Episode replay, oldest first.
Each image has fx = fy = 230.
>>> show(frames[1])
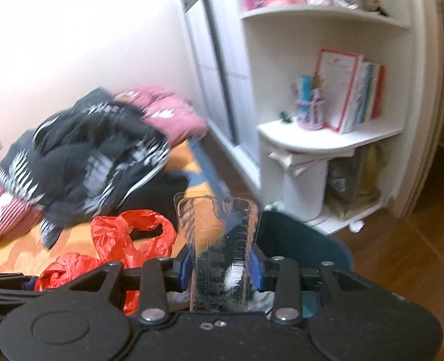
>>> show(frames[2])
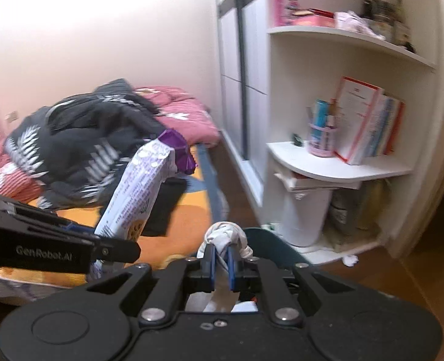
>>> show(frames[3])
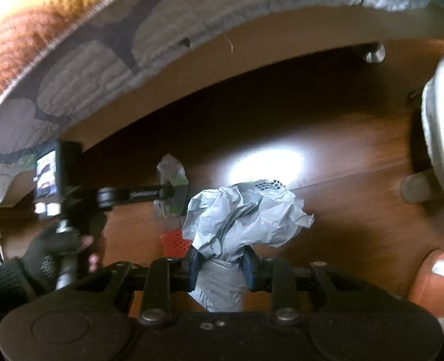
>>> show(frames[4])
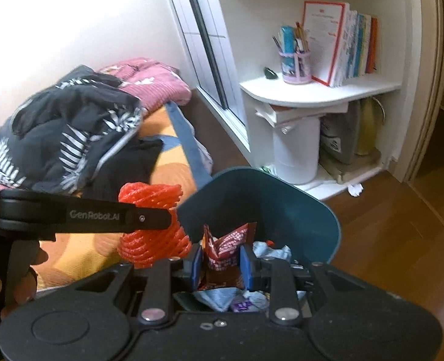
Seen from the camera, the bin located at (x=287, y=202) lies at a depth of 14.0 inches.
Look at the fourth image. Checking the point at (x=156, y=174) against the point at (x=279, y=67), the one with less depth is the point at (x=156, y=174).
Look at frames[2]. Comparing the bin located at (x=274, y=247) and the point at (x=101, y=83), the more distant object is the point at (x=101, y=83).
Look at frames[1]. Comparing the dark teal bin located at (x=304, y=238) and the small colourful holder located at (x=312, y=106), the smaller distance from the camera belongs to the dark teal bin.
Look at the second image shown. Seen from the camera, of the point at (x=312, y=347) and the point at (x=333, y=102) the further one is the point at (x=333, y=102).
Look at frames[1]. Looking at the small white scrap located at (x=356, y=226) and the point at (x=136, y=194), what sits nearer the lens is the point at (x=136, y=194).
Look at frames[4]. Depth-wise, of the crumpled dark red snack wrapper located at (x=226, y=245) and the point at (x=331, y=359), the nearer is the point at (x=331, y=359).
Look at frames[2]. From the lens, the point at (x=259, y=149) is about 45.5 inches away.
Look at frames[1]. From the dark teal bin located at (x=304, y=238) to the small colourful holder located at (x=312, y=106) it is 18.5 inches.
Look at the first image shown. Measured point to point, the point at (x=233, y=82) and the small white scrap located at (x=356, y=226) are 35.7 inches apart.
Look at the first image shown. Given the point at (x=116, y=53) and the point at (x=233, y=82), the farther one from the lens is the point at (x=116, y=53).
